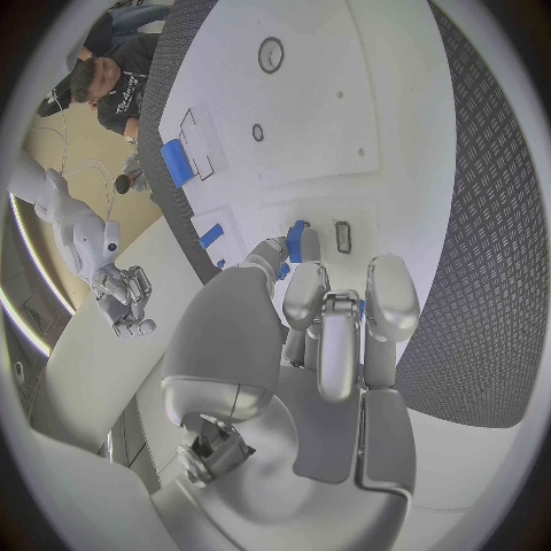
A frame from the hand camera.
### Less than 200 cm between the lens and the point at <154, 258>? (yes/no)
Yes

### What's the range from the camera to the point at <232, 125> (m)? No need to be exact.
About 0.12 m

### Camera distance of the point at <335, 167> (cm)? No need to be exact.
About 9 cm

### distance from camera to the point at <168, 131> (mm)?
About 196 mm

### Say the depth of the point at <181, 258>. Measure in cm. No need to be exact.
About 141 cm

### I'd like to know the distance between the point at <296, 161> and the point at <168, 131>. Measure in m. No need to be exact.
About 0.28 m

